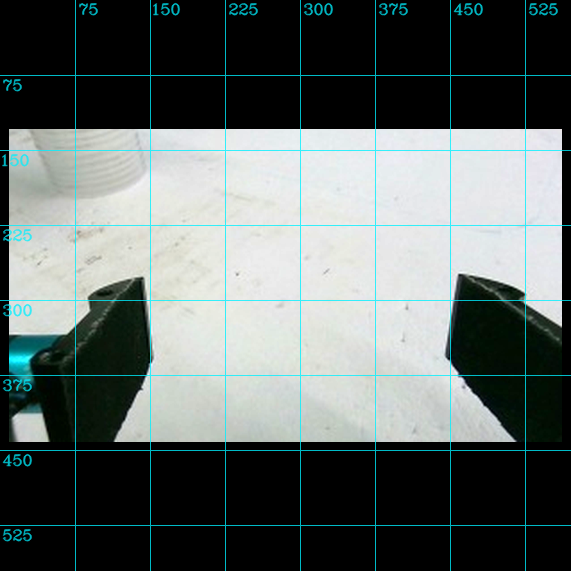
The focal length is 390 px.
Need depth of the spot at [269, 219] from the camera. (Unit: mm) 233
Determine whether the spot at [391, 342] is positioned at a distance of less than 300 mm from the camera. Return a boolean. true
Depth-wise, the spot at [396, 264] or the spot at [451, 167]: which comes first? spot at [396, 264]
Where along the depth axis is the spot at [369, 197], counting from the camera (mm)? 250
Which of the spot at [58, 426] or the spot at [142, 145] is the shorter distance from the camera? spot at [58, 426]
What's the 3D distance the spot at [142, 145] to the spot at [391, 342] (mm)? 282
